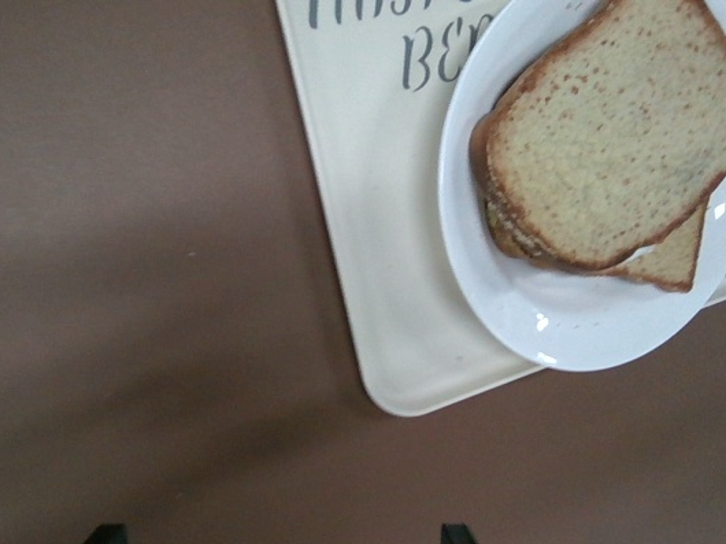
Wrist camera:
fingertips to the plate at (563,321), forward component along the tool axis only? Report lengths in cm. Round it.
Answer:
18cm.
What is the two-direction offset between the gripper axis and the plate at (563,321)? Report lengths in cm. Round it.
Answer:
16cm to the right, 6cm up.
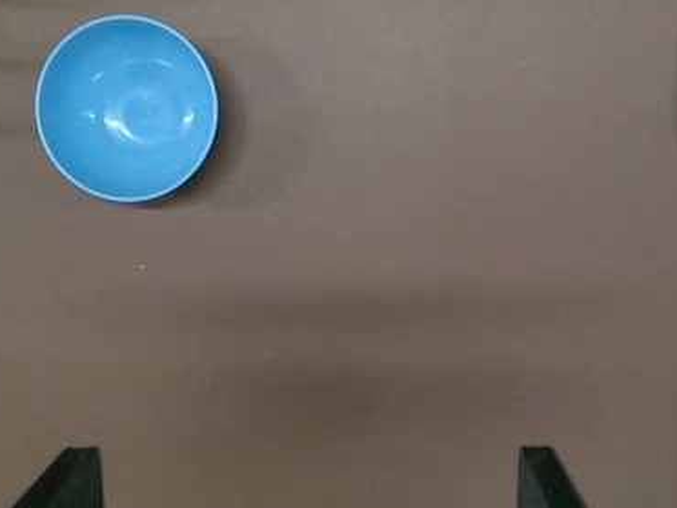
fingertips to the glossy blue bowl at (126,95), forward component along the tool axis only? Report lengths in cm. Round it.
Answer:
40cm.
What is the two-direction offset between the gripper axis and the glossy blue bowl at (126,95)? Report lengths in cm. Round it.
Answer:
17cm to the left, 11cm up.
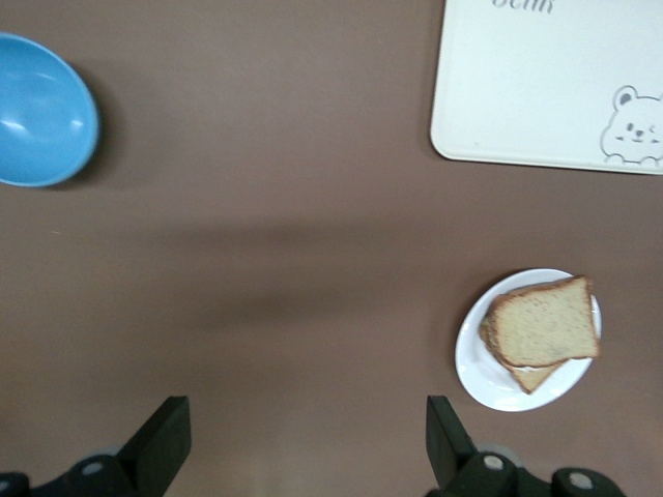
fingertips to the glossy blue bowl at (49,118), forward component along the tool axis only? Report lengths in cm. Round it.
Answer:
27cm.
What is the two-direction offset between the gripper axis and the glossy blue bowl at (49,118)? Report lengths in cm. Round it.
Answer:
29cm to the left, 18cm up.
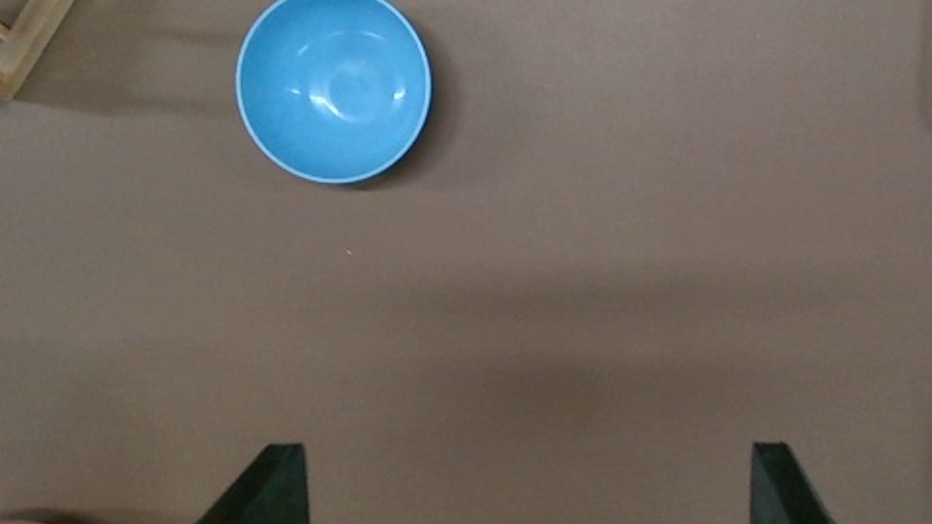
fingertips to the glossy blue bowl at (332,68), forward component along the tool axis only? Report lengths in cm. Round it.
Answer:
40cm.
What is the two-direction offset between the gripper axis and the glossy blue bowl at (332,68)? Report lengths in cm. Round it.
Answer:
17cm to the left, 11cm up.
